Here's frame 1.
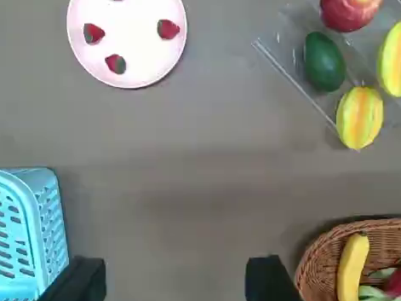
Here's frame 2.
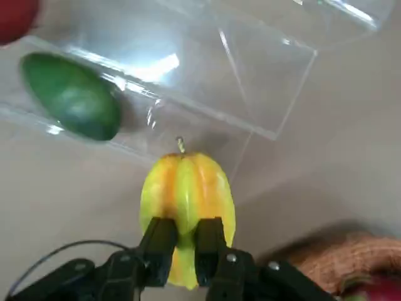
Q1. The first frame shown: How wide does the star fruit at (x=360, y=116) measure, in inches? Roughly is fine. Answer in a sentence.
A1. In reality, the star fruit at (x=360, y=116) is 3 inches wide.

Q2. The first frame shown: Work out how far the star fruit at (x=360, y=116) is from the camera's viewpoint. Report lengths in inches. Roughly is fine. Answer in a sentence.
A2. Looking through the camera, the star fruit at (x=360, y=116) is about 20 inches away.

